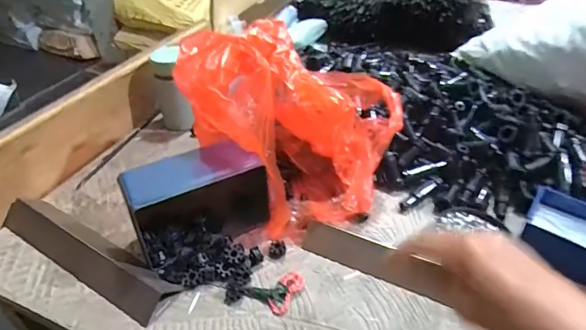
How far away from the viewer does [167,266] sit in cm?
42.5

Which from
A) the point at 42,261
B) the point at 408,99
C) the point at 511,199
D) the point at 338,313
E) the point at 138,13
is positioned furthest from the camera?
the point at 138,13

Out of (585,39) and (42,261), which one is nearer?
(42,261)

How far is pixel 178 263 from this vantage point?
0.428 m

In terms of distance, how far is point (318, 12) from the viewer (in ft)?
2.990

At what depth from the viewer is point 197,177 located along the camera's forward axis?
0.413m

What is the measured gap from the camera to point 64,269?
0.427 m

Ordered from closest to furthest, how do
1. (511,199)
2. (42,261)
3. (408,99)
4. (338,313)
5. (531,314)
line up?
(531,314), (338,313), (42,261), (511,199), (408,99)

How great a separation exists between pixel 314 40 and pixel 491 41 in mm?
355

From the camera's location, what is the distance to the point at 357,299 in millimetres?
402

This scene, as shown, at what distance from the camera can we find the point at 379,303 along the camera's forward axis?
39.9cm

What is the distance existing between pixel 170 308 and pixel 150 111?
375 mm

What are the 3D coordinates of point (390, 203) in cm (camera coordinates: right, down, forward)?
(12.5, 4.9, 51.2)

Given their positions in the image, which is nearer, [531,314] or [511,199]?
[531,314]

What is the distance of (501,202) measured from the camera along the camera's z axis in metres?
0.508

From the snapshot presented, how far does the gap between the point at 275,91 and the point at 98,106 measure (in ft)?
0.881

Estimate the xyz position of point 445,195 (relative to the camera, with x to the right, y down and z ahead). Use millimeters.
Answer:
(192, 38, 503)

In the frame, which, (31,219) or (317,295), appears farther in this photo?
(31,219)

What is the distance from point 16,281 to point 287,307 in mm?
287

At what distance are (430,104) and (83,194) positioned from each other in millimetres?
510

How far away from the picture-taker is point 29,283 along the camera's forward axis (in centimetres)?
41.8

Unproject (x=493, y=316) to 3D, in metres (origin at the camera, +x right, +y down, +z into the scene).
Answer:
(0.125, 0.094, 0.249)

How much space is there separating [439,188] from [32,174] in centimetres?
51.8
